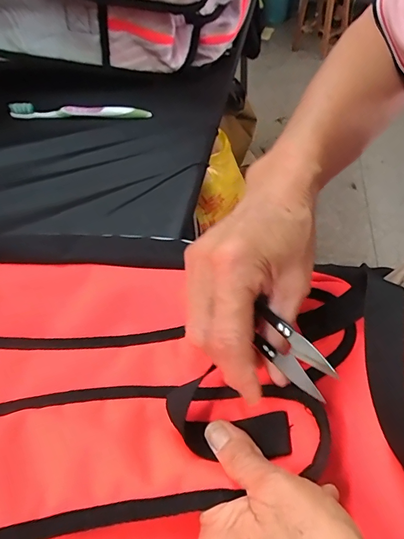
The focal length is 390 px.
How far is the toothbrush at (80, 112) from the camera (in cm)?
53.5
